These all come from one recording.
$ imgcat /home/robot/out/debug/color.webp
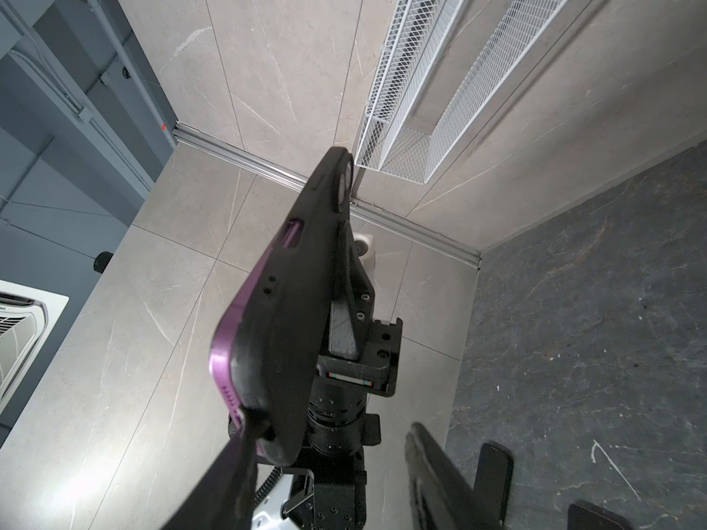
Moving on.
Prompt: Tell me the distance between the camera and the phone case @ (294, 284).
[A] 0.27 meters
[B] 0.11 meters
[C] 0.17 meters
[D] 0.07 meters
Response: [B]

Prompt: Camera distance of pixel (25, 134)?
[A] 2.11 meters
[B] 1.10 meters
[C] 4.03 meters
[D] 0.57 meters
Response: [A]

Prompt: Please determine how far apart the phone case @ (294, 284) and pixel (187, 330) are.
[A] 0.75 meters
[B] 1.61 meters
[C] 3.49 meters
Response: [A]

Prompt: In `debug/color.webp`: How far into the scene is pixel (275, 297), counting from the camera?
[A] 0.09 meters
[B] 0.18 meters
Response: [A]

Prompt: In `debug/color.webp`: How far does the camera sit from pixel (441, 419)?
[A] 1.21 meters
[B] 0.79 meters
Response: [B]

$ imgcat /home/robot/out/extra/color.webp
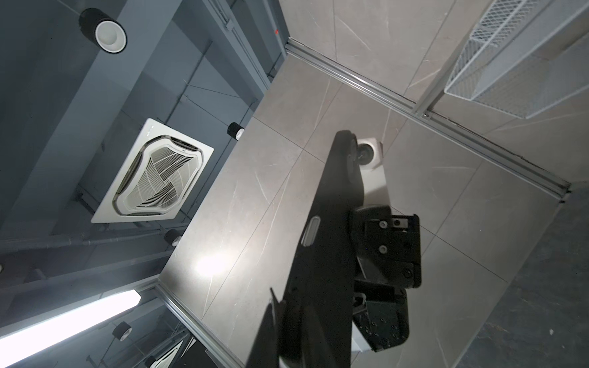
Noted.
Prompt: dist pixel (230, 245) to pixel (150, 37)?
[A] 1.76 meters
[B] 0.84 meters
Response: [A]

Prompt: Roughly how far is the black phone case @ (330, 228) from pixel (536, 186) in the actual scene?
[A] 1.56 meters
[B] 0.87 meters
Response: [B]

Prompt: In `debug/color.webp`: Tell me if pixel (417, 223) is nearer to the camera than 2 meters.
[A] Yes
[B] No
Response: [A]

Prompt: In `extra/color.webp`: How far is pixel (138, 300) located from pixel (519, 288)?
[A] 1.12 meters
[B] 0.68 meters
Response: [A]

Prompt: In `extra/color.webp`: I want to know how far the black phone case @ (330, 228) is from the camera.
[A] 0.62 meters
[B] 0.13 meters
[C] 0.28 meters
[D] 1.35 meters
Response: [B]

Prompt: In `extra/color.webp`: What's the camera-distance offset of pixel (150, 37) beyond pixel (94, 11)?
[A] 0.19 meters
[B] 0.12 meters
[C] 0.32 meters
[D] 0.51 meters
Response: [D]

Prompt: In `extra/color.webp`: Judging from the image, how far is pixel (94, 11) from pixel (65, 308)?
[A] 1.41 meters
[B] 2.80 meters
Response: [A]

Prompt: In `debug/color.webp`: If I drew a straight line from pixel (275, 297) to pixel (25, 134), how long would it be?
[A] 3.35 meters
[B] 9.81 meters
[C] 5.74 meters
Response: [A]

